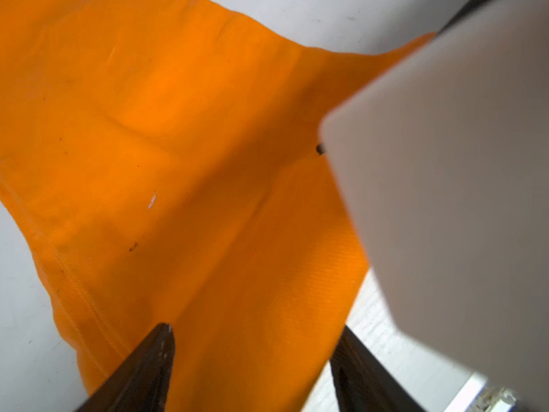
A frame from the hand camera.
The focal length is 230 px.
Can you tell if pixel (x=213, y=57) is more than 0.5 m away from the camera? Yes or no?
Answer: no
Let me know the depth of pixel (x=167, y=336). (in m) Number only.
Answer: 0.083
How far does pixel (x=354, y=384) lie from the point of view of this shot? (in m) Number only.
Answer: 0.081
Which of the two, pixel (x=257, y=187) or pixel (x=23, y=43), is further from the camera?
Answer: pixel (x=23, y=43)
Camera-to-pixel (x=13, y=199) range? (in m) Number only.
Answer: 0.179
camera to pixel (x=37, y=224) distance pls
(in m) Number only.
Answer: 0.174
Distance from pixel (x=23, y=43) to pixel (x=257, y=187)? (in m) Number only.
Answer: 0.288
